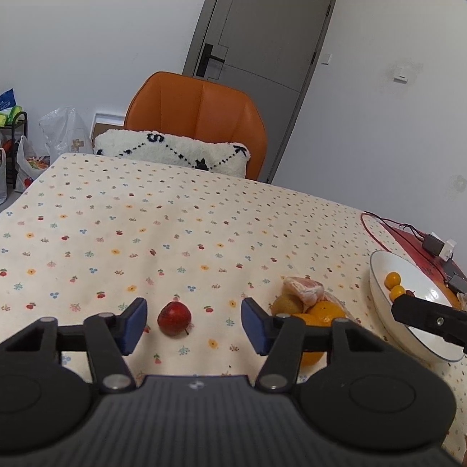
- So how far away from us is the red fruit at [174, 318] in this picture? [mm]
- Roughly 178 millimetres.
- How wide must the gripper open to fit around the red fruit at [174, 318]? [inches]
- Roughly 0.9 inches.
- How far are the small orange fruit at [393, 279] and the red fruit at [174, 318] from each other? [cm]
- Roughly 31.9 centimetres.
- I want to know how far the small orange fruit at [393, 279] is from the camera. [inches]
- Roughly 11.8 inches.
